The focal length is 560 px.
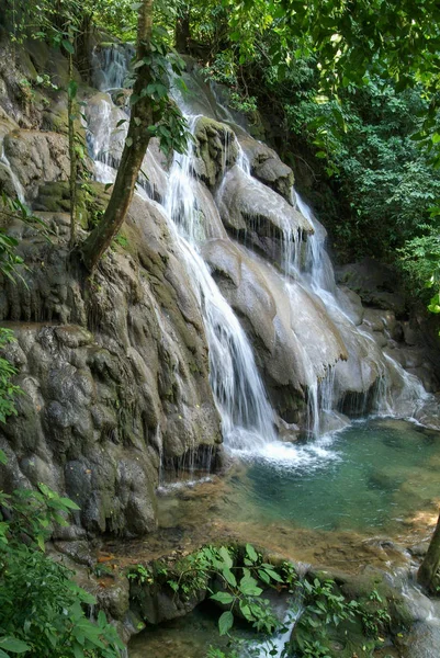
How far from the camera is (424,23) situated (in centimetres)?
280

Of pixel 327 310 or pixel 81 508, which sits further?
pixel 327 310

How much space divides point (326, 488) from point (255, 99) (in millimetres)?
9498

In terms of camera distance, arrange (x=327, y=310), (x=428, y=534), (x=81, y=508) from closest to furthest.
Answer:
(x=81, y=508) → (x=428, y=534) → (x=327, y=310)

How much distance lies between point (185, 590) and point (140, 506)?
1.02 meters

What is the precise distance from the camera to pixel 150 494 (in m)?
5.93

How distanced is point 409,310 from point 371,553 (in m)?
8.58

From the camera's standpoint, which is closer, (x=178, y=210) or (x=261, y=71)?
(x=178, y=210)

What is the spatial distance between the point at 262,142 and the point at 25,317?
9836mm

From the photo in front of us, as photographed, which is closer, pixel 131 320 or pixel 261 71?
pixel 131 320

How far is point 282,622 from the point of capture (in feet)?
16.0

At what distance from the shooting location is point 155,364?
7047 millimetres

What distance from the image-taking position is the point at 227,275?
9602 millimetres

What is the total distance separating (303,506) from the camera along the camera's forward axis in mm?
7020

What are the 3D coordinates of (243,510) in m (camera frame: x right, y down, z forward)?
(0.27, 2.12, 6.59)

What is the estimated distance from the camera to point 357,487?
7.72 metres

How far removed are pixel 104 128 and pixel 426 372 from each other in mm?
8295

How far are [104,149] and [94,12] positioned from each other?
3119mm

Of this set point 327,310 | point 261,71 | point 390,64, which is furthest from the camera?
point 261,71

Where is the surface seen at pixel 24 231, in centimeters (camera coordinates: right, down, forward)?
(-220, -109, 636)

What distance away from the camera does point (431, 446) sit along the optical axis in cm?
951

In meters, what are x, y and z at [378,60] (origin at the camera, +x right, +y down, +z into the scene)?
(0.89, -1.51, 3.19)

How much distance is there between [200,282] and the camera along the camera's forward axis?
902cm
